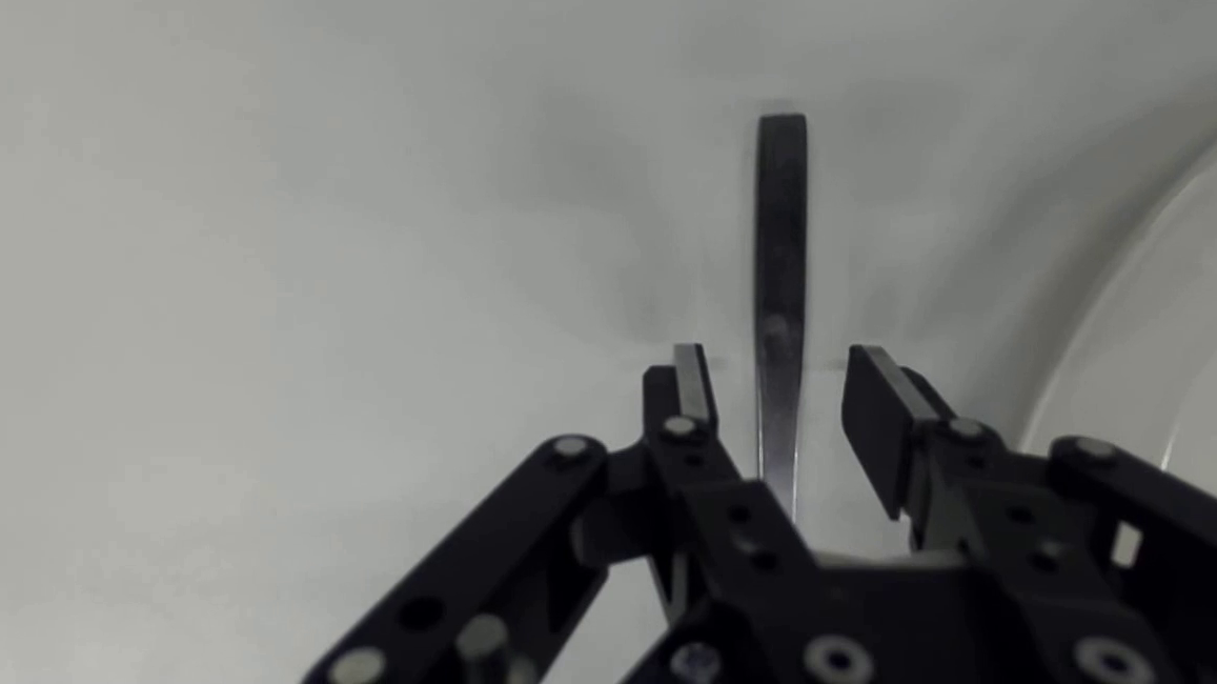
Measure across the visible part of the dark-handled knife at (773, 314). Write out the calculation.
Actual size ≈ 1.2 cm
Edges: (754, 314), (806, 315)
Size in the image = sqrt((806 - 754)^2 + (315 - 314)^2) = 52 px
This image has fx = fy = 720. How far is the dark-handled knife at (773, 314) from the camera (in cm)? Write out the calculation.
Distance = focal length * actual size / size in the image = 720 * 1.2 / 52 = 16.6 cm
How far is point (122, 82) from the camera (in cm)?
15.4
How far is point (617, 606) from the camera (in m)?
0.20
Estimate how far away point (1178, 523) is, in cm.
9.9
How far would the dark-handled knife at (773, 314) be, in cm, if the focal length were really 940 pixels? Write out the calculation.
Distance = focal length * actual size / size in the image = 940 * 1.2 / 52 = 21.7 cm
